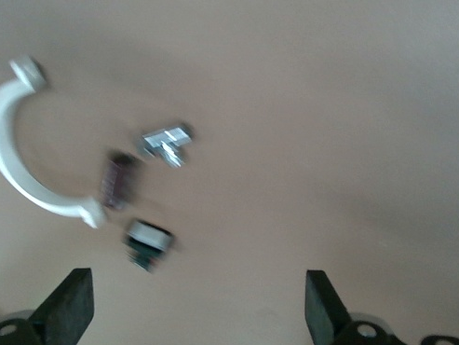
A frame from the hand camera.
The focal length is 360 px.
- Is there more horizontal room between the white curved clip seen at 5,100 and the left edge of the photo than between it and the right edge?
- no
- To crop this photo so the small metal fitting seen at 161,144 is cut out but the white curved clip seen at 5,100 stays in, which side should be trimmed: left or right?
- right
